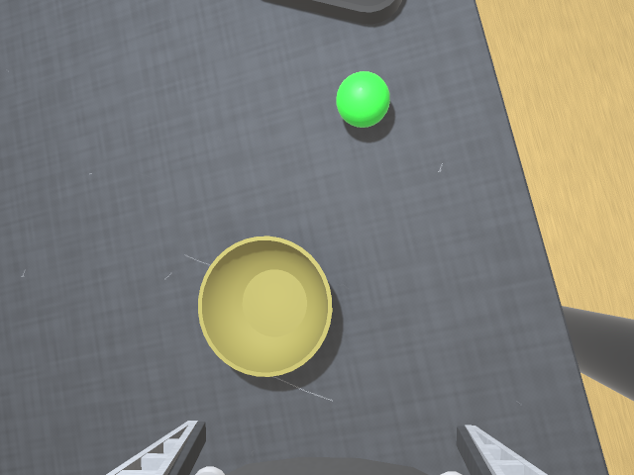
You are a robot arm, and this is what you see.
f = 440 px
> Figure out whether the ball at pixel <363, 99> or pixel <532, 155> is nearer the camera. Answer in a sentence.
I'd say the ball at pixel <363, 99>.
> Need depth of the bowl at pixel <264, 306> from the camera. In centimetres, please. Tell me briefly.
Looks like 34.6 cm.
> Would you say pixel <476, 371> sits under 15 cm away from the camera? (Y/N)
N
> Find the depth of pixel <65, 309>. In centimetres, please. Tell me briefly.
Close to 38.3 cm.
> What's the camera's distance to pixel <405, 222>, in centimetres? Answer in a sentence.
It's about 33.6 cm away.
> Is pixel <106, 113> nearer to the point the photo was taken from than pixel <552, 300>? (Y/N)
N
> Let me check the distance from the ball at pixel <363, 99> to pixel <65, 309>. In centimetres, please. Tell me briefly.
Estimated: 30.4 cm.
